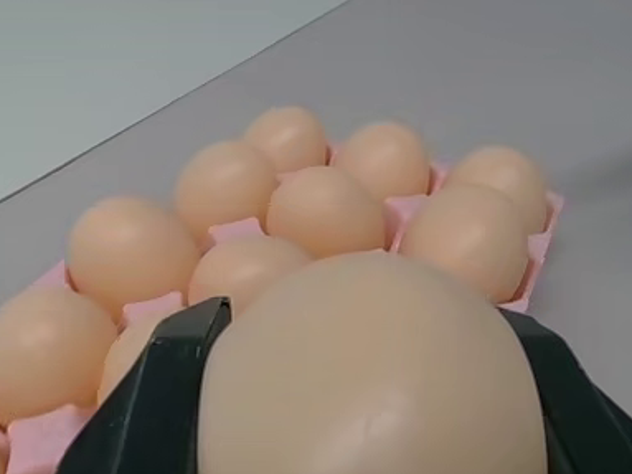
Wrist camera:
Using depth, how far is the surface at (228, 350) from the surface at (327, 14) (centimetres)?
52 centimetres
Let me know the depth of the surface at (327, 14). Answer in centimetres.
55 centimetres
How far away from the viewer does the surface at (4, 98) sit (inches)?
16 inches
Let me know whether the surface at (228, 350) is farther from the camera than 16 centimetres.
no
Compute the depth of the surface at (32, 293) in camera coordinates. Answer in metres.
0.17 metres
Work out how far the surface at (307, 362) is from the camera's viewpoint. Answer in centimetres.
7 centimetres
